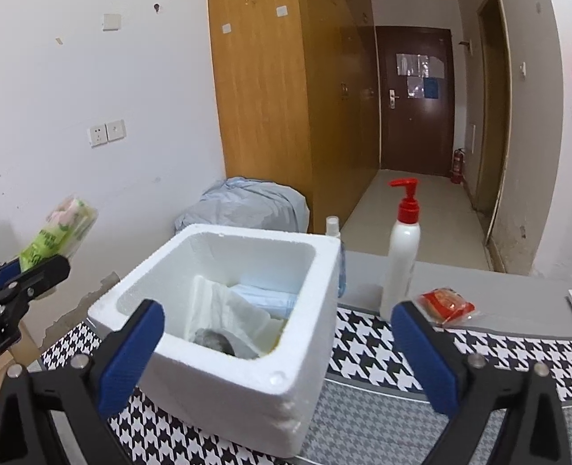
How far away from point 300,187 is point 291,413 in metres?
1.421

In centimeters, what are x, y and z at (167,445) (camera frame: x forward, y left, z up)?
(20.9, 12.6, -23.4)

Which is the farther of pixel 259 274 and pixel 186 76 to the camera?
pixel 186 76

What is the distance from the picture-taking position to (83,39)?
2.190 feet

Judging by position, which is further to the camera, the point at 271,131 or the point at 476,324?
the point at 271,131

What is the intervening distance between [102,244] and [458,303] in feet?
4.147

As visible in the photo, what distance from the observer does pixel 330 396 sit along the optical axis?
0.886ft

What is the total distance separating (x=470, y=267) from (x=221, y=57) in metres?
2.104

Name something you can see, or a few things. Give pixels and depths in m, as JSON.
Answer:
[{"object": "red packet", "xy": [446, 305], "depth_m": 0.340}, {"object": "pump bottle", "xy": [402, 250], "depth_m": 0.312}, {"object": "mask pack", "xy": [268, 299], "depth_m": 0.267}, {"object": "tabletop", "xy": [388, 420], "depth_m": 0.230}, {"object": "foam box", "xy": [232, 321], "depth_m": 0.257}]

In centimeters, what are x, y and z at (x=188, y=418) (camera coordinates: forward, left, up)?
(21.5, 9.6, -18.8)

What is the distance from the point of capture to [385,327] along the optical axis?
1.157ft

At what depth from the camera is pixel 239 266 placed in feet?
0.995

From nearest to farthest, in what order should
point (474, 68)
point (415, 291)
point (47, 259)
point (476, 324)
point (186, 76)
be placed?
point (47, 259) → point (476, 324) → point (415, 291) → point (186, 76) → point (474, 68)

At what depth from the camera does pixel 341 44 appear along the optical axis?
163.0cm

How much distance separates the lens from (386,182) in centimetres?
316.6

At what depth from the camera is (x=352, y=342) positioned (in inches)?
13.39

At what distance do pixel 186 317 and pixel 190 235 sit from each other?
0.310ft

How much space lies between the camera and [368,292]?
16.74 inches
